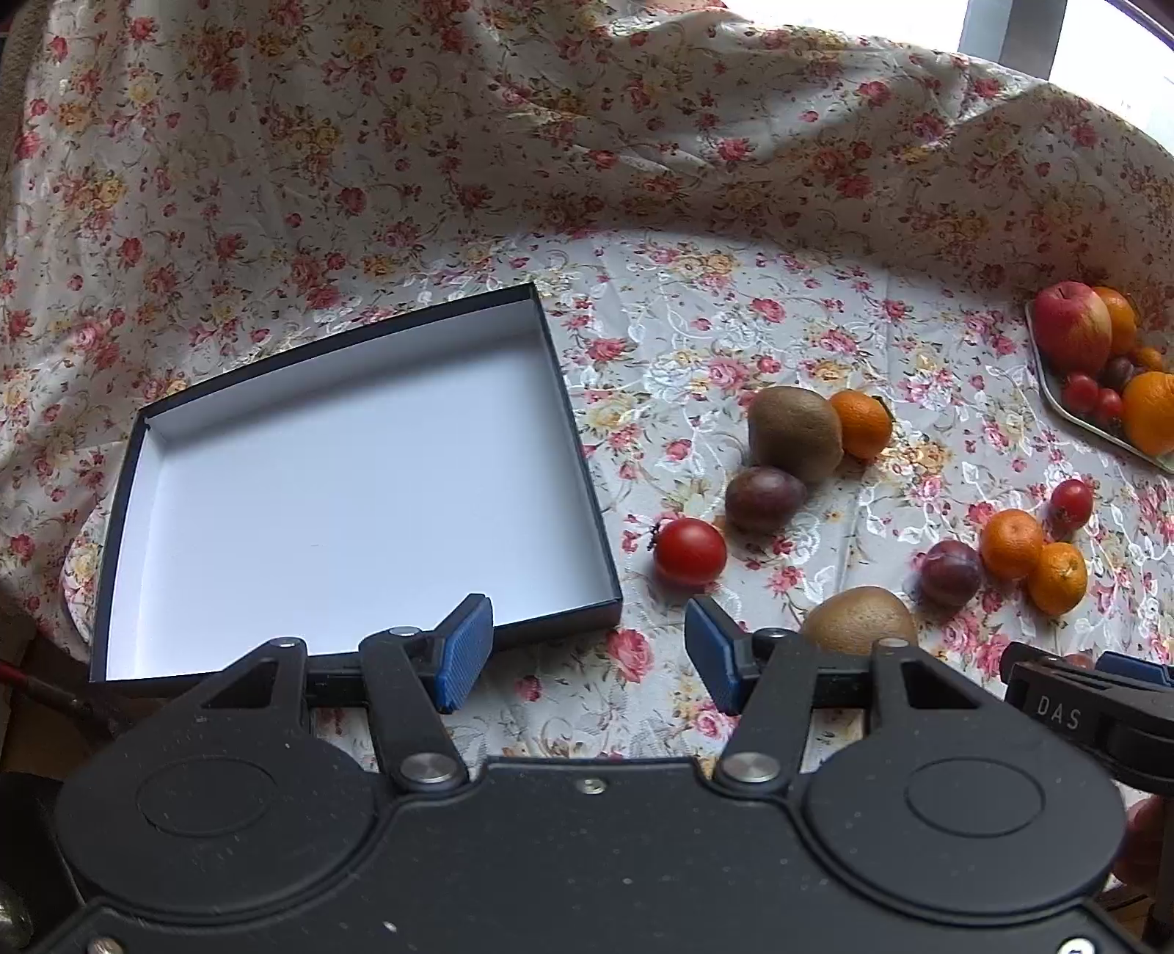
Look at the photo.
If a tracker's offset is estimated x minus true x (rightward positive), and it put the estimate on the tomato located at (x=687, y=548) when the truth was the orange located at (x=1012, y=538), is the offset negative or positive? Negative.
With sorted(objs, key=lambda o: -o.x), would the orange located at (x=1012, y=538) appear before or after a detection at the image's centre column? Before.
